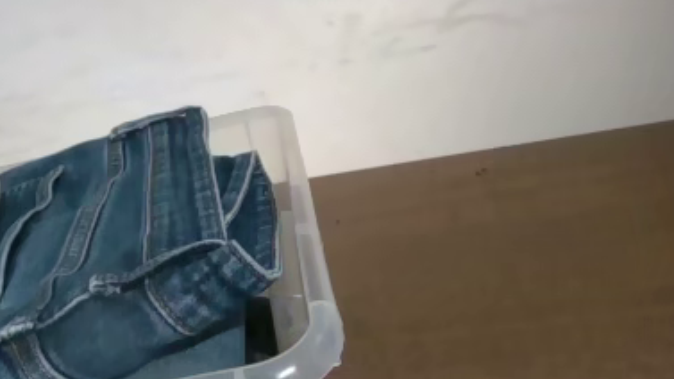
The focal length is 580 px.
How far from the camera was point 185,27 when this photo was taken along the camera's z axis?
57.7 cm

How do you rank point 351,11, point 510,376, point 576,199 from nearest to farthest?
point 510,376, point 576,199, point 351,11

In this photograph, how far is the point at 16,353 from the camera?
0.690 feet

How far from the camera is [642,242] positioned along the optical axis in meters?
0.44

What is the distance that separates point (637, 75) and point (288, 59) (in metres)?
0.34

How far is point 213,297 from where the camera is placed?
0.756 ft

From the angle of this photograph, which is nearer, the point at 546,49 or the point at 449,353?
the point at 449,353

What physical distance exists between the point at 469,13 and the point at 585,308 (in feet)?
1.03

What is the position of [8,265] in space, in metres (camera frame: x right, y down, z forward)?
(-0.165, 0.038, 0.272)

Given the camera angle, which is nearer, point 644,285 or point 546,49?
point 644,285

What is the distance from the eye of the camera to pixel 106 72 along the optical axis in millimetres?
591

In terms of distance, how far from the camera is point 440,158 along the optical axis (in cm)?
63.6

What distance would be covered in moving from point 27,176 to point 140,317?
0.19 m

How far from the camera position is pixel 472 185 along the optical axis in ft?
1.86

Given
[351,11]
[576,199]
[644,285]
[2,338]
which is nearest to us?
[2,338]

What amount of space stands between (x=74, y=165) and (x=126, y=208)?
85 mm

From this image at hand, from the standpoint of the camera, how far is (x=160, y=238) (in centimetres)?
26.8

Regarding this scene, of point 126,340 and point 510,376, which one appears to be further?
point 510,376

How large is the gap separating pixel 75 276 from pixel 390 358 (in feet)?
0.67

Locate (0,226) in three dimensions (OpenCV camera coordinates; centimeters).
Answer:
(-18.9, 2.0, 30.7)

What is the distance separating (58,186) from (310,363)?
9.63 inches

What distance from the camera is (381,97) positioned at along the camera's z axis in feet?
2.01

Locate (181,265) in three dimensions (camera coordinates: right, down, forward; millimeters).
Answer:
(-64, 31, 232)
